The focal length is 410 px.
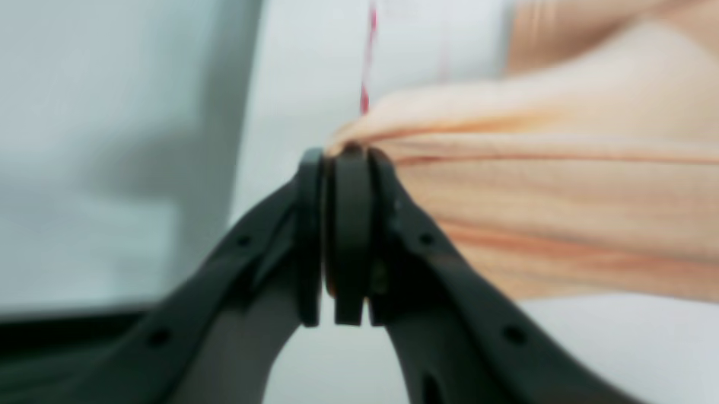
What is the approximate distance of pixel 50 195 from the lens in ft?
1.478

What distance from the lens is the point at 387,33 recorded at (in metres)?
0.417

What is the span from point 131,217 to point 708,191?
590mm

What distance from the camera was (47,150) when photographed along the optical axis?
441mm

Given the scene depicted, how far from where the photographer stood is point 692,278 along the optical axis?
0.878 ft

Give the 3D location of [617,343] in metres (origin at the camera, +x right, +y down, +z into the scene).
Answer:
(0.178, 0.098, 0.294)

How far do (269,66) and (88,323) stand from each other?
1.023 m

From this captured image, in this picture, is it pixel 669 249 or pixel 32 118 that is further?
pixel 32 118

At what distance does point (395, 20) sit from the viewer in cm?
41.7

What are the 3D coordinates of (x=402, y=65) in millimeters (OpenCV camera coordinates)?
(41, -133, 403)

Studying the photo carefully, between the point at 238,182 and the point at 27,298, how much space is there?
0.268m

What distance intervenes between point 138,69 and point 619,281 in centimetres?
56.2

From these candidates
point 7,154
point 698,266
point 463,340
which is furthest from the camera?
point 7,154

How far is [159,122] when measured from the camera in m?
0.557

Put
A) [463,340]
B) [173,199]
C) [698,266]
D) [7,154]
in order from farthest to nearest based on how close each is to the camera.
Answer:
[173,199], [7,154], [698,266], [463,340]

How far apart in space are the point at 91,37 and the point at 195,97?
0.156 meters

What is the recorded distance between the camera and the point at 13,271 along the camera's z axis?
0.427 meters

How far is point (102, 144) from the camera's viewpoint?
49.4 cm

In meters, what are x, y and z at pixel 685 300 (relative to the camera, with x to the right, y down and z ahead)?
(0.211, 0.064, 0.276)

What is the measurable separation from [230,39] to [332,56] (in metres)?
0.282

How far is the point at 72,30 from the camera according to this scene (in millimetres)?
445

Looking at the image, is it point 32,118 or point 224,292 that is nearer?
point 224,292
